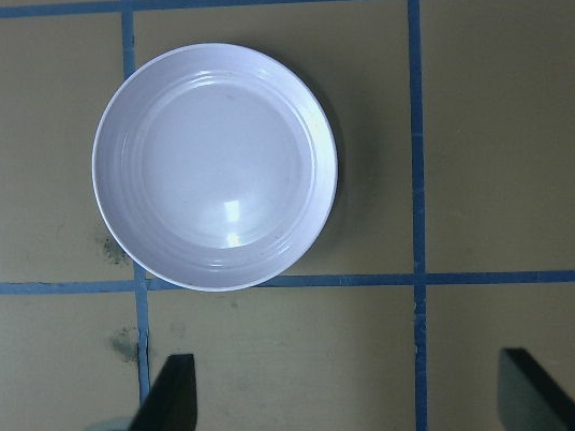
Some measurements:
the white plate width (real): 7.8 in
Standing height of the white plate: 1.0 in
